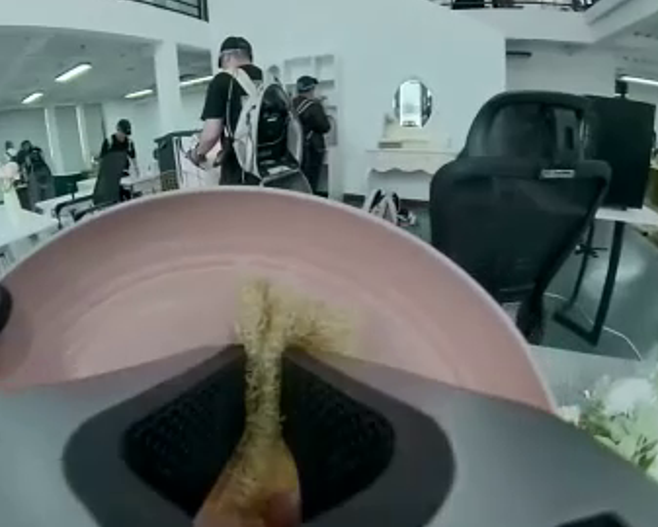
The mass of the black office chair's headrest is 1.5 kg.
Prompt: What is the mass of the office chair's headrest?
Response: 1.5 kg

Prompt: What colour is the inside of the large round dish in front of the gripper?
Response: Pale pink

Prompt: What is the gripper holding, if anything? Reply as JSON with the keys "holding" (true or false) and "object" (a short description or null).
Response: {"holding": true, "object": "fuzzy yellowish-tan brush-like item"}

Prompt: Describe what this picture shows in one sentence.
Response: A gripper holds a fuzzy yellowish-tan item in front of a large round pink dish, with a black office chair and several people in a bright white room behind.

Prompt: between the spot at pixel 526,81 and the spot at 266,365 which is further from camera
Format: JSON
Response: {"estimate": "spot at pixel 526,81"}

